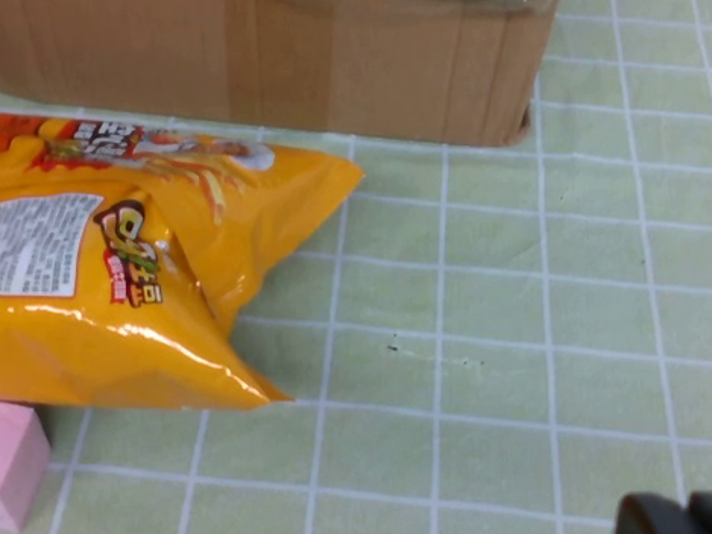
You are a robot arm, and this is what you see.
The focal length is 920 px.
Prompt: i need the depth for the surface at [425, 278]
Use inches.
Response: roughly 16.5 in

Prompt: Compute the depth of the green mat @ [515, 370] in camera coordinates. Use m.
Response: roughly 0.392 m

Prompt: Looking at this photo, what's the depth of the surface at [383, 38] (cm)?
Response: roughly 42.1 cm

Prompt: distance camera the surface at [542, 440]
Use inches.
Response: roughly 14.7 in

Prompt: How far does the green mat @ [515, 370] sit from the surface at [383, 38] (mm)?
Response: roughly 159 mm

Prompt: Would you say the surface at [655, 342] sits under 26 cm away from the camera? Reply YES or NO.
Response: NO

